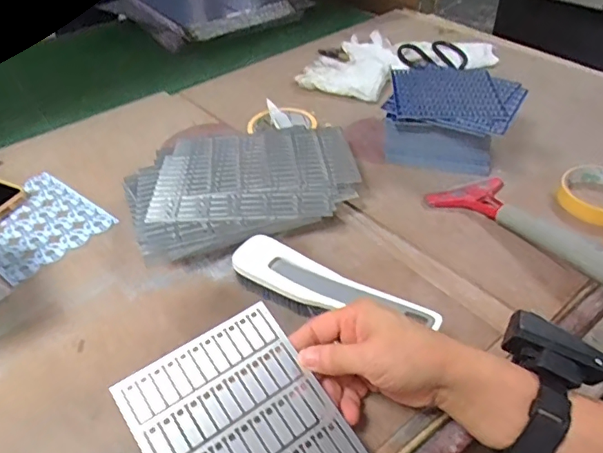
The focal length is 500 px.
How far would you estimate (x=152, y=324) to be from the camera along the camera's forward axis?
45.8 cm

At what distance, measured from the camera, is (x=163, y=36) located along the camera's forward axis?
3.592 ft

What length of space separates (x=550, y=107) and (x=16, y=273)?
31.15 inches

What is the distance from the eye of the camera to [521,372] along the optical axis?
0.347 metres

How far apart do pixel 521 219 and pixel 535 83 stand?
0.471 metres

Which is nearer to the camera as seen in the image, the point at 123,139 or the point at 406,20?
the point at 123,139

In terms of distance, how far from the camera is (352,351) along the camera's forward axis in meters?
0.345

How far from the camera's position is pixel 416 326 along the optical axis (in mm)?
351

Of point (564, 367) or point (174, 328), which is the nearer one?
point (564, 367)

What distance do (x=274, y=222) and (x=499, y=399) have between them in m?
0.268

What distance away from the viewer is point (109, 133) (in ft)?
2.371

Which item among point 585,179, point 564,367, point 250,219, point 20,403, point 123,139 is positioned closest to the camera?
point 564,367

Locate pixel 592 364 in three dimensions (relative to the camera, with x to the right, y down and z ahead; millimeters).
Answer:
(204, 97, 352)

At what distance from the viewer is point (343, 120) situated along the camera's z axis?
758 mm

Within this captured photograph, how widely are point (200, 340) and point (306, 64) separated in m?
0.622

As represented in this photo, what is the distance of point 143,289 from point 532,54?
30.03 inches

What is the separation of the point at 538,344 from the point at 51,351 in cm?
39.3

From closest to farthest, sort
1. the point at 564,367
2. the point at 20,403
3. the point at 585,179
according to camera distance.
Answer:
the point at 564,367
the point at 20,403
the point at 585,179

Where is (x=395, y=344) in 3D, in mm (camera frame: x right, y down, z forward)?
(63, 79, 339)

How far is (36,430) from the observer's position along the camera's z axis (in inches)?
15.04

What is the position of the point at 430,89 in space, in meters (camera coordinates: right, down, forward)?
(0.166, -0.175, 0.644)

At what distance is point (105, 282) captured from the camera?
495mm

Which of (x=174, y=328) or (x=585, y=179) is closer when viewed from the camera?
(x=174, y=328)
